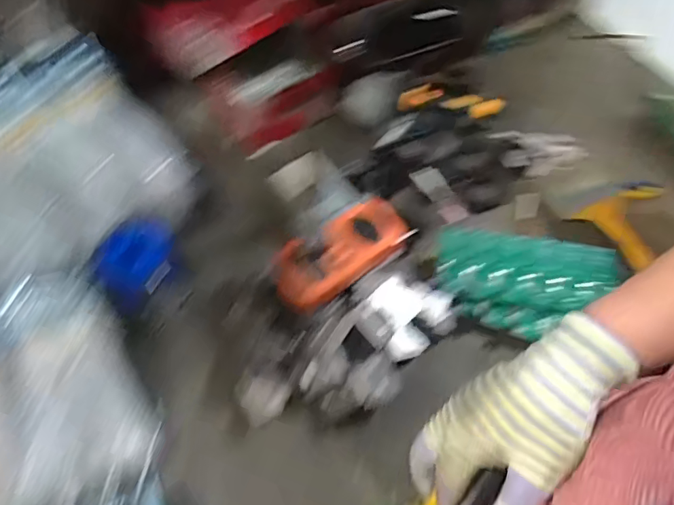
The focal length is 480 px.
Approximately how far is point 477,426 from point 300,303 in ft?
0.772

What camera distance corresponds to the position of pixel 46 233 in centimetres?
43.8

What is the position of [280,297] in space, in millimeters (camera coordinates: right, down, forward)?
(-58, 46, 491)

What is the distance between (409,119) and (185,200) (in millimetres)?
304

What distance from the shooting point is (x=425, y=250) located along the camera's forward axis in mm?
573

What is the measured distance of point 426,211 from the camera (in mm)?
609

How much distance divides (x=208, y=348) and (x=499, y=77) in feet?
1.998

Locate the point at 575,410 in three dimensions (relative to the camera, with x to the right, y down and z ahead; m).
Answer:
(0.138, 0.092, 0.280)

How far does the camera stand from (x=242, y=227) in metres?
0.572

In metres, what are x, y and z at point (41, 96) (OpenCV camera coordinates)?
(-0.257, -0.136, 0.420)

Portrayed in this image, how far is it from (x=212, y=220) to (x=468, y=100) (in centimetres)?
33.3

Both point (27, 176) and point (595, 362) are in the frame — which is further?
point (27, 176)

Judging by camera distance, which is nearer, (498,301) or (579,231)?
(498,301)

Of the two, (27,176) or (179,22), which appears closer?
(27,176)

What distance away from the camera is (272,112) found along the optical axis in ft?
2.102

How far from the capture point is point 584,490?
0.266m

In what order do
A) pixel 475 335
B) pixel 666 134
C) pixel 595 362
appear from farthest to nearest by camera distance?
1. pixel 666 134
2. pixel 475 335
3. pixel 595 362

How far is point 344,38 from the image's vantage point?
820mm

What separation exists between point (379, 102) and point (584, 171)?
29.6cm

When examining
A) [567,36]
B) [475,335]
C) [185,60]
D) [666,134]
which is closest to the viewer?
[475,335]

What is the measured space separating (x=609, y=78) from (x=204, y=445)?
0.835 metres

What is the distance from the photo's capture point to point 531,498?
288 millimetres

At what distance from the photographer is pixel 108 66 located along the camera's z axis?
1.477 ft
